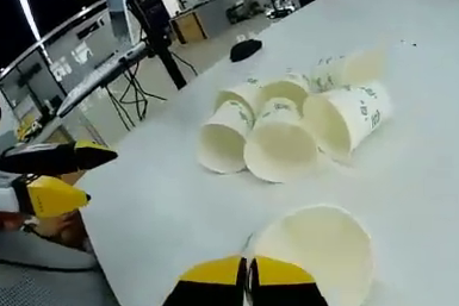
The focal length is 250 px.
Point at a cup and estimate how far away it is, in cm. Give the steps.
Pixel: (280, 148)
Opposite edges: (244, 159), (303, 128)
Apparent size = sqrt((303 - 244)**2 + (159 - 128)**2) = 67 px
Physical size ~ 6.9 cm
Depth = focal length * physical size / apparent size = 250 * 6.9 / 67 = 25.7 cm
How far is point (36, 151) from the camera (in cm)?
18.8
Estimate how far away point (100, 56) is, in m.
5.116
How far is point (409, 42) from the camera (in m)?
0.399
